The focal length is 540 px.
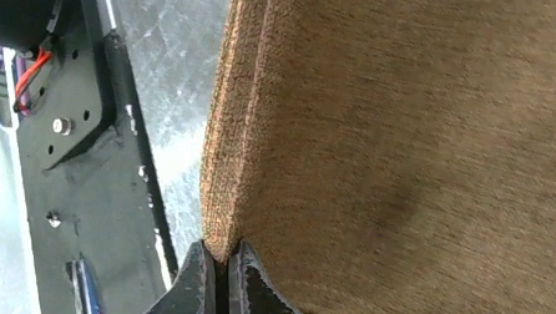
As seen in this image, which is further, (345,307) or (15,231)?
(15,231)

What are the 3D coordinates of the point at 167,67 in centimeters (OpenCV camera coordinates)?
(-5.4, -4.3, 26.0)

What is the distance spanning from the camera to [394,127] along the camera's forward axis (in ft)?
0.57

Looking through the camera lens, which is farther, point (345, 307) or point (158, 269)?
point (158, 269)

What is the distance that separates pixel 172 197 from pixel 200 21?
8.2 centimetres

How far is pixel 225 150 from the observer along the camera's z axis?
0.432ft

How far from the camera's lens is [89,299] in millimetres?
272

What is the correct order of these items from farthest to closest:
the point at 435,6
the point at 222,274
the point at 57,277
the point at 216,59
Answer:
the point at 57,277 → the point at 216,59 → the point at 435,6 → the point at 222,274

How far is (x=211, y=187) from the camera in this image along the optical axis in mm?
132

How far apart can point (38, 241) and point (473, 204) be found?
25.7cm

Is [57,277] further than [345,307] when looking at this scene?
Yes

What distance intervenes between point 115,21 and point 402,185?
197mm

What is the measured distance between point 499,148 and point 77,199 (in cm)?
22.2

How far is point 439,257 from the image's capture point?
6.37 inches

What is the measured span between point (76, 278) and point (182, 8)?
15.1 cm

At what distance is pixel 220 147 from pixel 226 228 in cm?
2.0

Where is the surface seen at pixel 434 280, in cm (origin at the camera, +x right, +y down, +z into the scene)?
(4.6, 3.7, 16.2)

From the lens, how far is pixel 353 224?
0.17m

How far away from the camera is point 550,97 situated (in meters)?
0.15

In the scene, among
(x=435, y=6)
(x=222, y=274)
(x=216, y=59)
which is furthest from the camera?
(x=216, y=59)

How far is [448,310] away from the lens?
0.16 meters

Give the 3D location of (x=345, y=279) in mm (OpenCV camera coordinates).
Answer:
(22, 40, 174)

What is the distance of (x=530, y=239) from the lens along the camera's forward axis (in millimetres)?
148
